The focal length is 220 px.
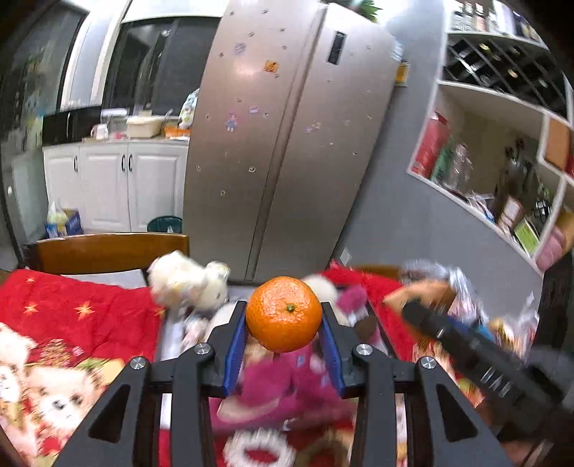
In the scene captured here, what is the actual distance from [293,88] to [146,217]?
1.277 metres

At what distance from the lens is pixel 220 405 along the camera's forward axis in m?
0.167

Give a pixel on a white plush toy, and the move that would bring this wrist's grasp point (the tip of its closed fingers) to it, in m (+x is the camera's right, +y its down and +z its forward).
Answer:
[190, 284], offset (-0.098, 0.004, 0.090)

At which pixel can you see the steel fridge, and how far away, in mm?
[287, 151], 950 mm

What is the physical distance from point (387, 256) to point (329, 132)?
0.661 m

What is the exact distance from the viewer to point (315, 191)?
3.598 ft

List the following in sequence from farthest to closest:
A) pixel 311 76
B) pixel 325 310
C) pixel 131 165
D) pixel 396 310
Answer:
pixel 131 165 → pixel 311 76 → pixel 396 310 → pixel 325 310

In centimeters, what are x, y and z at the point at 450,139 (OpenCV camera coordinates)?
(74.4, -47.7, 67.4)

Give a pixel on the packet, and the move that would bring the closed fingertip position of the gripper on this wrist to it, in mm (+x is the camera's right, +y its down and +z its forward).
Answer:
(420, 291), offset (106, -1, 12)

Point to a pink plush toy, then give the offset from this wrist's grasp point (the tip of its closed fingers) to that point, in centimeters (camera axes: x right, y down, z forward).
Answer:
(283, 388), offset (0.2, 10.7, 6.1)

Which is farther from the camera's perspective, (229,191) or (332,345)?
(229,191)

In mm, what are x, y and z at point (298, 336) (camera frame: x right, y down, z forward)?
(7, 39, 93)

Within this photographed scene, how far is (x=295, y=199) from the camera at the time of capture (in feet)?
3.618

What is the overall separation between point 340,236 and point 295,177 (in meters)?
0.532

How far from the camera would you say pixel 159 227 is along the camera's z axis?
4.221ft

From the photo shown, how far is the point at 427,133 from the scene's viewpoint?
739 mm

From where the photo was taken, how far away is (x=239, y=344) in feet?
0.296

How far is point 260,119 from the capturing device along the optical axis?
0.839m

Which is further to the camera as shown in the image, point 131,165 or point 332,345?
point 131,165

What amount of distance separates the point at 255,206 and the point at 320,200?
0.342m

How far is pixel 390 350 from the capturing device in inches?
10.91
